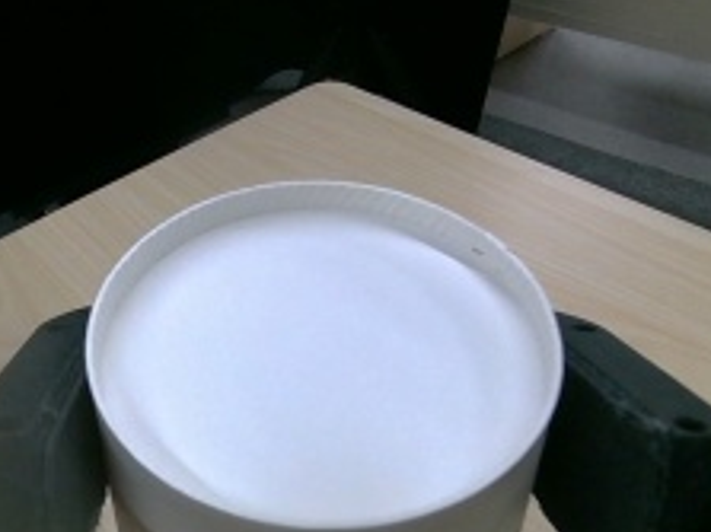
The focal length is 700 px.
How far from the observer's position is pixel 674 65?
1816mm

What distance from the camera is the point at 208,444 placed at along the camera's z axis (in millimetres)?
67

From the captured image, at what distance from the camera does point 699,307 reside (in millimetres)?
400

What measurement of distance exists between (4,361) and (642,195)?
1.590 meters

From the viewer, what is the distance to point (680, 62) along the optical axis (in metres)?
1.809

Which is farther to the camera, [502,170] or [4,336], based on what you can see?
[502,170]

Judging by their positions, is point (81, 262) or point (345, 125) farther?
point (345, 125)

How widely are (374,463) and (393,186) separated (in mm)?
432

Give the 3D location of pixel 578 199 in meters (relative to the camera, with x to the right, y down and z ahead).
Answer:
(0.141, -0.042, 0.478)

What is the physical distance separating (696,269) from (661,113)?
153.0 cm

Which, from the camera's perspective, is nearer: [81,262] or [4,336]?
[4,336]

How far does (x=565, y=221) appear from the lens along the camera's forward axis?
0.460 m

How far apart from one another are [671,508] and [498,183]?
433mm

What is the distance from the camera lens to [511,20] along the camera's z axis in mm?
2089

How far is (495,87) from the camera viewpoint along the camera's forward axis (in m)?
2.072

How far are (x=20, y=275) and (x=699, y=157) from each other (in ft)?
5.453

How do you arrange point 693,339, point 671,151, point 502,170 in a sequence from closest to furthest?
point 693,339 < point 502,170 < point 671,151

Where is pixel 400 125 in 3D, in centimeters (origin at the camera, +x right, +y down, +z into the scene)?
(3.2, -10.8, 55.5)

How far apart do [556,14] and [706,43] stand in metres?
0.337

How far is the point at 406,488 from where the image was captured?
2.58 inches

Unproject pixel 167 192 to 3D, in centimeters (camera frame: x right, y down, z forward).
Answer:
(-13.7, -5.3, 49.3)

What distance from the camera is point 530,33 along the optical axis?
2156 mm

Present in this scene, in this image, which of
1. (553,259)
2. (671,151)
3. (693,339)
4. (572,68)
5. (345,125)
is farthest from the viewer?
(572,68)
